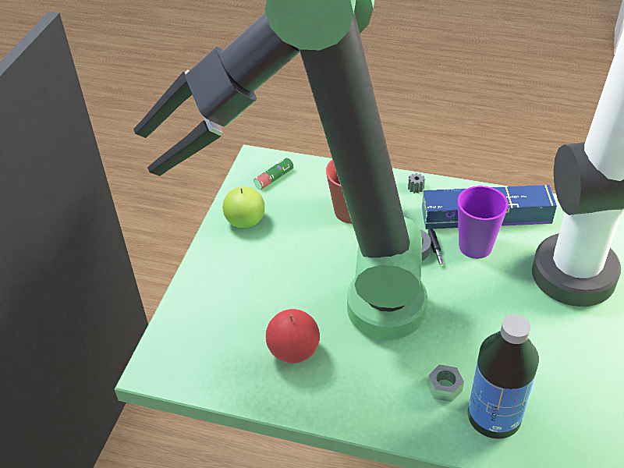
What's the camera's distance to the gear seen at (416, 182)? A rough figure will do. That's 1.3 m.
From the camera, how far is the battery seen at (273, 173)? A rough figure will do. 1.3 m or so.
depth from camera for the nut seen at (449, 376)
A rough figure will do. About 1.0 m.
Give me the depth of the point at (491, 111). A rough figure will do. It's roughly 2.5 m from the lens.
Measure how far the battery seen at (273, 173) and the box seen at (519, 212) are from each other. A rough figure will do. Approximately 0.4 m.
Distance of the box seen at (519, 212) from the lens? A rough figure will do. Close to 1.2 m.
